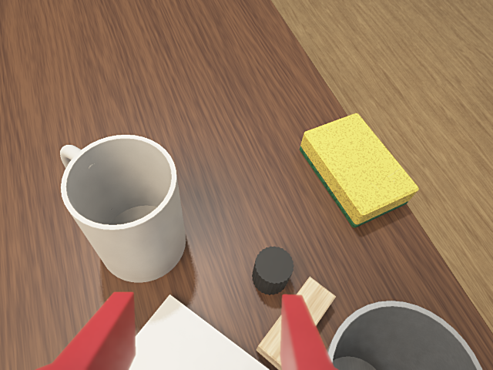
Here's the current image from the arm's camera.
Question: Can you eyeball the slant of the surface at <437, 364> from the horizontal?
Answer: 82°

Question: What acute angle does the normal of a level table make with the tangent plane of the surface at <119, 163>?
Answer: 0°

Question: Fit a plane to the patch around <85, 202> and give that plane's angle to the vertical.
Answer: 0°

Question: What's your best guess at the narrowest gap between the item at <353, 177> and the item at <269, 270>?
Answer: 0.076 m

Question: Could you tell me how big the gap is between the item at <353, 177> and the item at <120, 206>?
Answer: 0.139 m

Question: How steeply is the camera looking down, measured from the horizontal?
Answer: 58°

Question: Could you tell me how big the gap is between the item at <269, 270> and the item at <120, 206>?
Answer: 0.061 m

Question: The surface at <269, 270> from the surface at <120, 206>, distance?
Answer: 0.140 m

